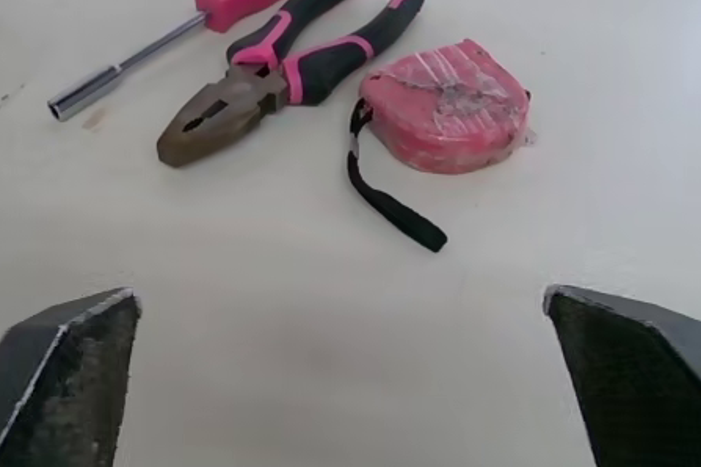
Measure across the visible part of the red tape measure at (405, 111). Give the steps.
Physical size ≈ 5.7 cm
Edge pixels: (363, 79), (480, 169)
Apparent size = sqrt((480 - 363)^2 + (169 - 79)^2) = 148 px
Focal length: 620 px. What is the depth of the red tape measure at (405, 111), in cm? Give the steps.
Distance from the camera = focal length * physical size / apparent size = 620 * 5.7 / 148 = 23.9 cm
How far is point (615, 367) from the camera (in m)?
0.081
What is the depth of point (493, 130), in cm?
21.8
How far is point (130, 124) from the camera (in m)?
0.251
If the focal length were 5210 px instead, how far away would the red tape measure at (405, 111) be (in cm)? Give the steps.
Distance from the camera = focal length * physical size / apparent size = 5210 * 5.7 / 148 = 200.7 cm
